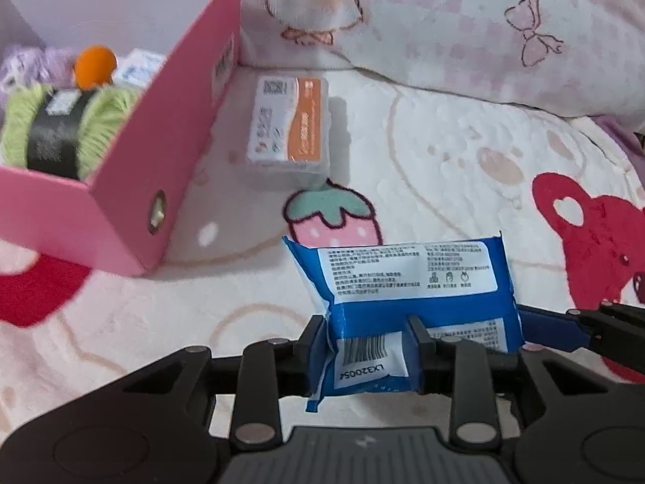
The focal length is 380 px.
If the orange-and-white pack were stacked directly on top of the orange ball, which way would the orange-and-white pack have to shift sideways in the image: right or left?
left
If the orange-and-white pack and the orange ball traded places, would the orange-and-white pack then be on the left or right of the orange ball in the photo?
left
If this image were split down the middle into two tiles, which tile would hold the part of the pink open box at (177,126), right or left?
left
